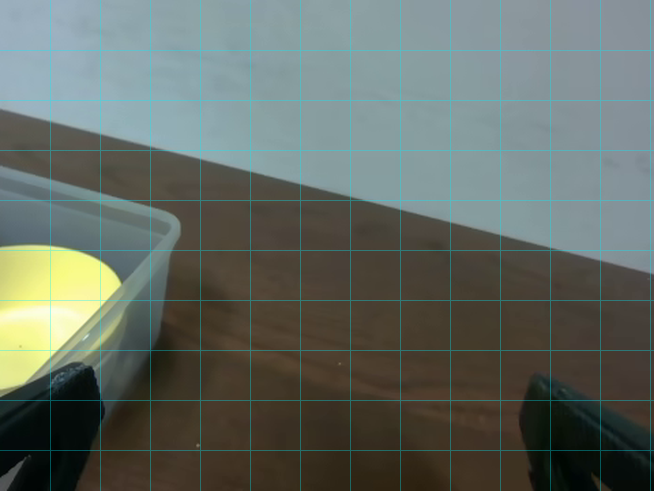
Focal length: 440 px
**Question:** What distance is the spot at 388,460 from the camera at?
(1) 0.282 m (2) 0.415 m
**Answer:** 1

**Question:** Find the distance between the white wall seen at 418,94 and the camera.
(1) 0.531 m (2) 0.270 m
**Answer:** 1

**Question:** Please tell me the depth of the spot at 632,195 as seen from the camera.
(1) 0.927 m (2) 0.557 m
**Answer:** 2

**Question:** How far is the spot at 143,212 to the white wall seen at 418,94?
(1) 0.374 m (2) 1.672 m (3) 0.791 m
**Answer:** 1

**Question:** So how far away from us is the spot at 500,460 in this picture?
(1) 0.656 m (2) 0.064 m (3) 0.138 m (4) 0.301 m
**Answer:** 4

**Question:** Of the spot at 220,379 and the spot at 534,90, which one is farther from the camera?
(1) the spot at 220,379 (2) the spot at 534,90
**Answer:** 2

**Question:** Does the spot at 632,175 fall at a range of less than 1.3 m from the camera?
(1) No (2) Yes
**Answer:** 2

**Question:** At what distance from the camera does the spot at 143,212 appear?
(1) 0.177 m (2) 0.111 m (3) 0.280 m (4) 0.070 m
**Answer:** 3

